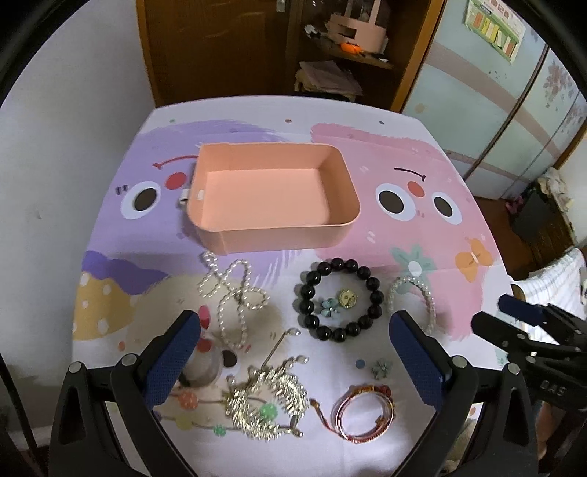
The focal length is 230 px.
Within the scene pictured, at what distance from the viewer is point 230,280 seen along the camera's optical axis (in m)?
0.223

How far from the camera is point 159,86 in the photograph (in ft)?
3.188

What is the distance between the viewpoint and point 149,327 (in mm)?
188

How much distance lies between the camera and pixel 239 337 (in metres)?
0.198

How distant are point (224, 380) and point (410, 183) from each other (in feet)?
1.231

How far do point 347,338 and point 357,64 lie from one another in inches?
51.36

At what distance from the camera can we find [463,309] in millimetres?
233

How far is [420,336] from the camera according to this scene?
0.080 m

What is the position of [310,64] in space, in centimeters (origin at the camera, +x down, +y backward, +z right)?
(-105.7, -96.8, 10.7)

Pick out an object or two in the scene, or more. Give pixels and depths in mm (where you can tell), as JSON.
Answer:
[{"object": "wooden cabinet", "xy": [279, 48]}, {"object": "empty pink box", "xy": [272, 191], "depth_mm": 278}, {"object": "gold comb brooch", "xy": [266, 404], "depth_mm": 171}, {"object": "pearl necklace", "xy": [233, 294]}, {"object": "small teal flower charm", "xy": [382, 368], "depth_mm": 195}, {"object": "red-gold bangle", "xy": [365, 413]}]

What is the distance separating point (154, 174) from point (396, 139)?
0.449m

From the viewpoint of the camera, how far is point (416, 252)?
264 millimetres

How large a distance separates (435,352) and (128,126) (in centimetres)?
139.3

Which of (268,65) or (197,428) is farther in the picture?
(268,65)

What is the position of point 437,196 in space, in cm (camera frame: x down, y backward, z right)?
(-9.2, -32.4, 25.1)

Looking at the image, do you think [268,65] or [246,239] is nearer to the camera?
[246,239]

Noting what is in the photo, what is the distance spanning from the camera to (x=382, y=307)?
226mm
